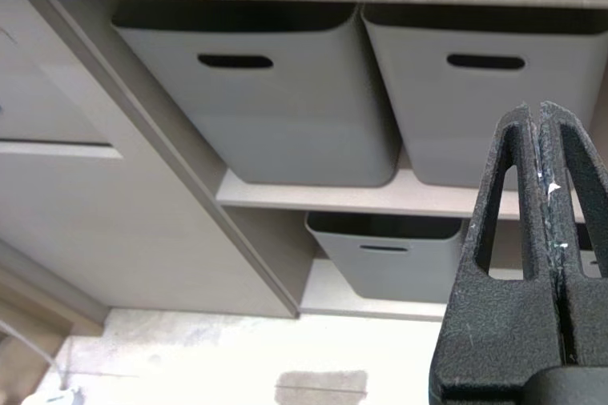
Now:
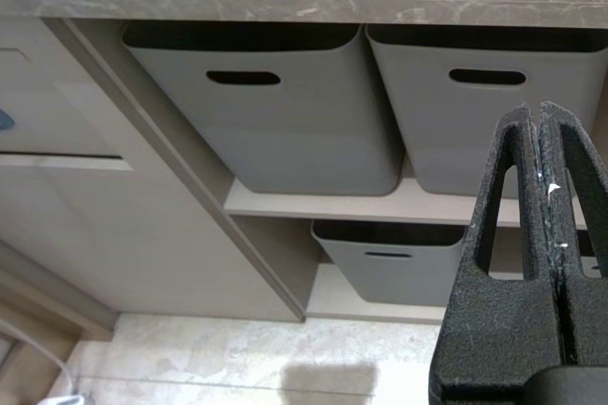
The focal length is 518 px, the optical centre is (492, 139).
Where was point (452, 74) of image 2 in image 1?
[449, 58]
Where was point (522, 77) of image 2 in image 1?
[521, 62]
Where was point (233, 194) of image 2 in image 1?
[225, 184]
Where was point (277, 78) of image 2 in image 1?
[270, 62]
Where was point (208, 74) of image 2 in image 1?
[199, 57]
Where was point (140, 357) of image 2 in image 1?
[131, 352]
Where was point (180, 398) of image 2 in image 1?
[172, 396]
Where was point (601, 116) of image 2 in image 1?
[601, 104]
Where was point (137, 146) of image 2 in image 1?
[127, 133]
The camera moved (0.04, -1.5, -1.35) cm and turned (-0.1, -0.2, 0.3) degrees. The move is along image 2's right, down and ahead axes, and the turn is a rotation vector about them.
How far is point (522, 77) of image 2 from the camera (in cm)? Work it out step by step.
Same point in image 1: (521, 62)
Lens distortion: small
Corrected for the turn = (521, 62) rotated by (0.1, 0.2, -0.3) degrees = (522, 61)
Parallax in y = 61 - 77 = -16 px
Pixels from centre = 61 - 139 = -78 px
Depth = (focal length * move down - pixels from centre * move ahead) / parallax = (518 * (-1.5) - (-78) * (-1.35)) / (-16) = (-777 - 105.3) / (-16) = -882.3 / (-16) = 55.1 cm
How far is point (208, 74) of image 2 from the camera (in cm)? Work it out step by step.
Same point in image 1: (199, 57)
Lens distortion: small
Corrected for the turn = (199, 57) rotated by (0.1, 0.2, -0.3) degrees = (201, 58)
Parallax in y = 58 - 74 = -16 px
Pixels from centre = 58 - 139 = -81 px
Depth = (focal length * move down - pixels from centre * move ahead) / parallax = (518 * (-1.5) - (-81) * (-1.35)) / (-16) = (-777 - 109.35) / (-16) = -886.35 / (-16) = 55.4 cm
